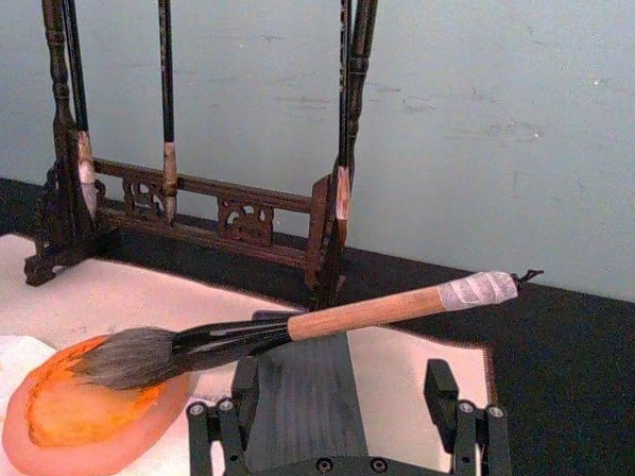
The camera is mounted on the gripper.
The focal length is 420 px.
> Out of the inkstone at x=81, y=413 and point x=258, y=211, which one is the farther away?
Of the inkstone at x=81, y=413 and point x=258, y=211, the camera is farther from point x=258, y=211.
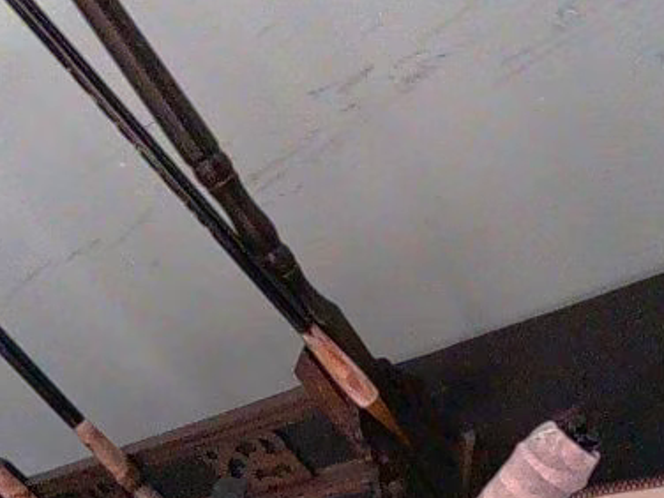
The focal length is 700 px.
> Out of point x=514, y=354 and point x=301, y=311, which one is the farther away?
Of point x=514, y=354 and point x=301, y=311, the camera is farther from point x=514, y=354.
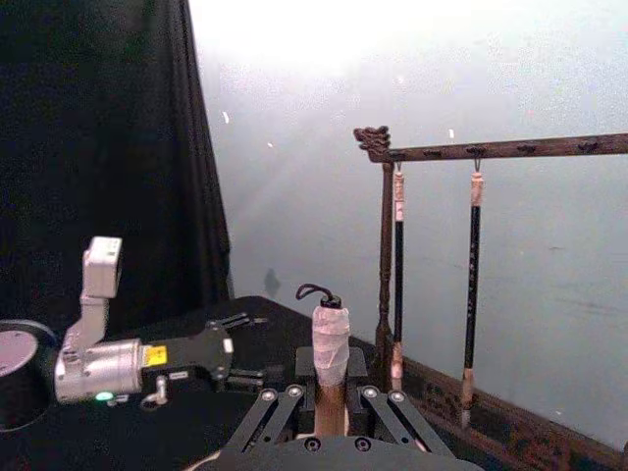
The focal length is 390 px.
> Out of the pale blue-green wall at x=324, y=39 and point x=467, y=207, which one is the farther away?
Of the pale blue-green wall at x=324, y=39 and point x=467, y=207, the camera is farther from the pale blue-green wall at x=324, y=39.
